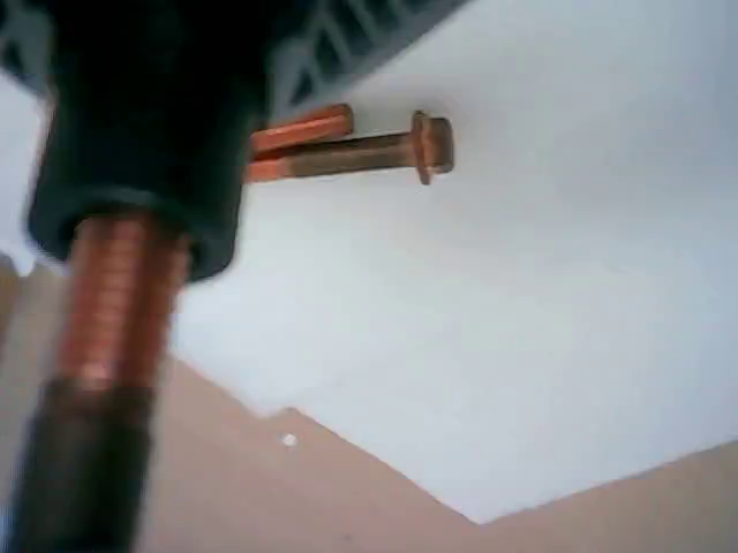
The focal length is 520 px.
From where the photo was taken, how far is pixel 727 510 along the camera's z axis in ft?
0.791

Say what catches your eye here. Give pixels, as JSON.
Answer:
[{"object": "black sleeve", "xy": [143, 127]}]
